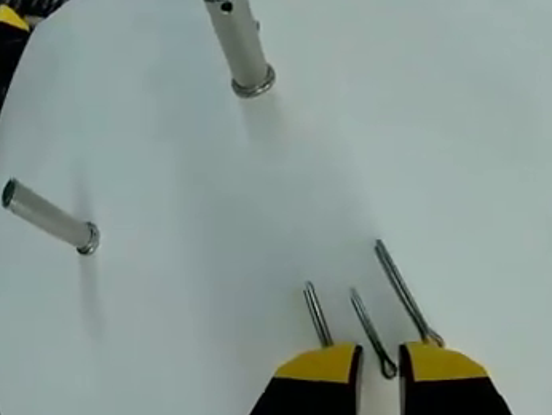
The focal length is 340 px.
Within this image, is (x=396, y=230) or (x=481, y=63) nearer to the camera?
(x=396, y=230)

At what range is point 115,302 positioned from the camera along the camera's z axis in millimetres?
157

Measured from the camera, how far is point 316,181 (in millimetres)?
156

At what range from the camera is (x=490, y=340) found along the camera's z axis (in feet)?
0.358

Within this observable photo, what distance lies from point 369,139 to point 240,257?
83mm

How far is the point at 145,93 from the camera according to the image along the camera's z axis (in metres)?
0.212

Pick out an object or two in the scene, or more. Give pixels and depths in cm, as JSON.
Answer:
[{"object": "table", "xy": [549, 125], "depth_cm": 13.6}]

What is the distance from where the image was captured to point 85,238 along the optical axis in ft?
0.552

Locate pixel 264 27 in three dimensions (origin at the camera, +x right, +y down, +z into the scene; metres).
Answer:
(-0.014, -0.122, 0.211)

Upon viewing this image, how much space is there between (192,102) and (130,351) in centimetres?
14.2

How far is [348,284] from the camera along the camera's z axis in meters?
0.134

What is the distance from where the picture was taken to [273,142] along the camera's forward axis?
17.0cm

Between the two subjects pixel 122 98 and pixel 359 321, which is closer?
pixel 359 321

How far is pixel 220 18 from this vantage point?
0.140 meters

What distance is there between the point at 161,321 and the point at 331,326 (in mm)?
79

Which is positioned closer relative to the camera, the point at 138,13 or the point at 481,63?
the point at 481,63

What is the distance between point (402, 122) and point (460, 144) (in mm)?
31

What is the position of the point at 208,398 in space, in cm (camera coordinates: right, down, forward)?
(-3.4, 8.1, 12.9)
